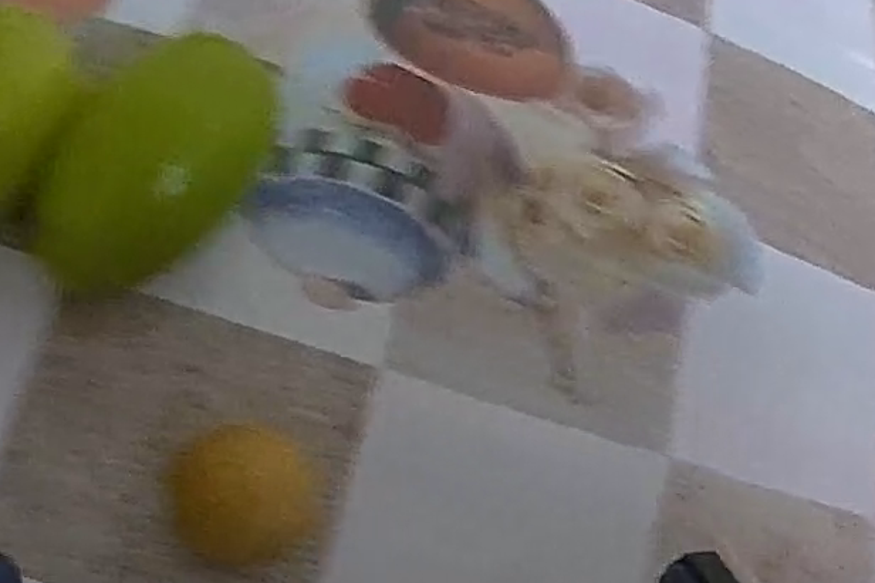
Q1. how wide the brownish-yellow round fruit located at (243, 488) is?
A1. It measures about 25 mm.

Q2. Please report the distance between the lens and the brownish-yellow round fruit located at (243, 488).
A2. The camera is 145 mm from the brownish-yellow round fruit located at (243, 488).

